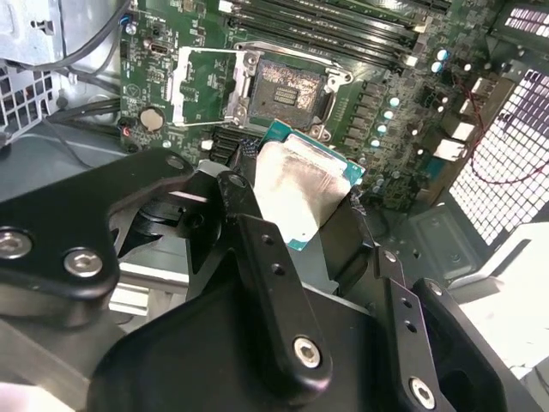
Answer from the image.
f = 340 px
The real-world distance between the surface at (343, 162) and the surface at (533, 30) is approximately 19.0 centimeters.
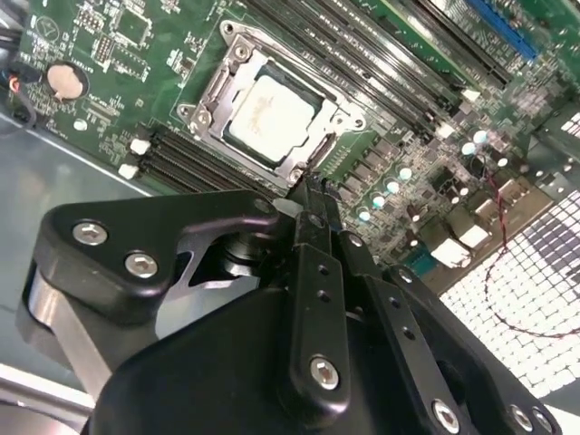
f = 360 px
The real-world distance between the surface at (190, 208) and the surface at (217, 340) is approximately 3.8 centimeters.
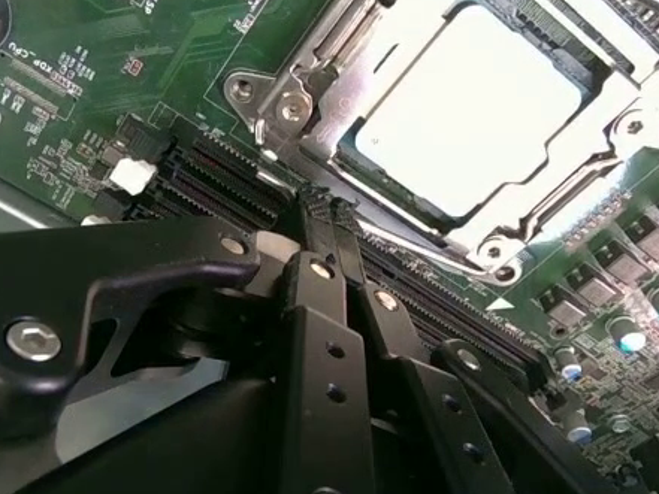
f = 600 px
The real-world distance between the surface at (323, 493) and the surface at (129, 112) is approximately 11.9 centimeters.
